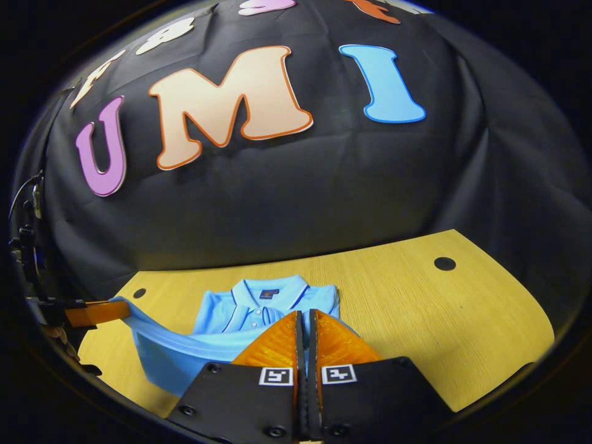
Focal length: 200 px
1. How far does the camera sit from the spot at (x=261, y=369)? A rough figure will do.
Looks like 6 cm.
2. Does the spot at (x=307, y=98) fall at a range of less than 70 cm from the camera? True or false?
true
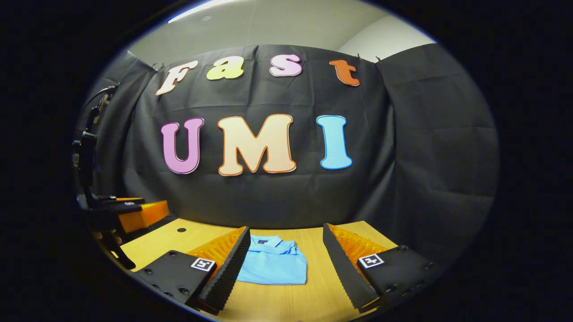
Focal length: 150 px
3. How far does the camera sit from the spot at (x=242, y=213)? A rough figure will do.
Looks like 64 cm.
4. Does the spot at (x=367, y=171) fall at a range of less than 51 cm from the camera? True or false?
false
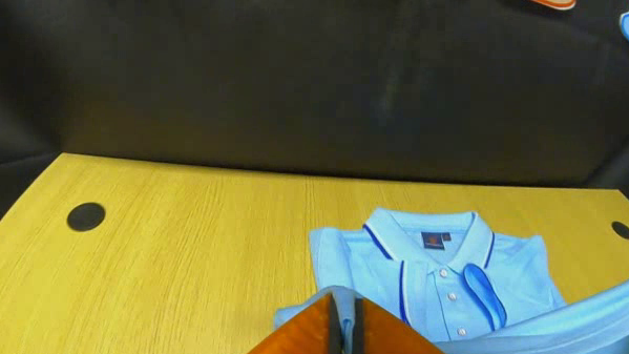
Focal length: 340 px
5. How far does the camera sit from the spot at (x=70, y=85)? A rough figure will do.
Looks like 32 cm.
6. Does the spot at (x=300, y=184) fall at a range of less than 70 cm from the camera? True or false?
true
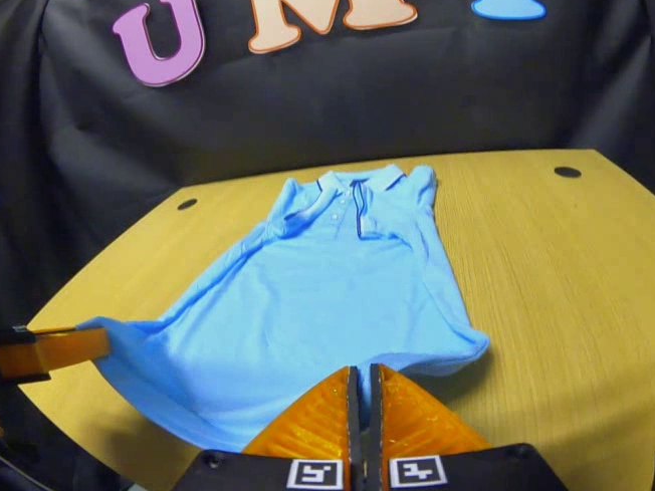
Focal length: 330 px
7. How far does the camera sit from the spot at (x=475, y=351)? A rough figure will do.
Looks like 23 cm.
8. Does the spot at (x=324, y=370) fall at a range of less than 60 cm from the camera? True or false?
true
